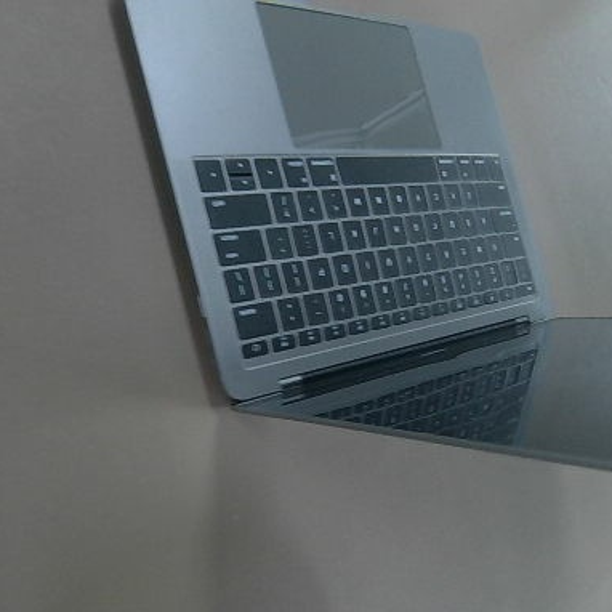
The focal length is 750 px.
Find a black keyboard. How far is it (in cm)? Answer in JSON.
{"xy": [342, 247], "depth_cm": 41.3}
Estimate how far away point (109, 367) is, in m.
0.324
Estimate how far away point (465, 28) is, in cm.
55.1
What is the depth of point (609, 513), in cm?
55.6
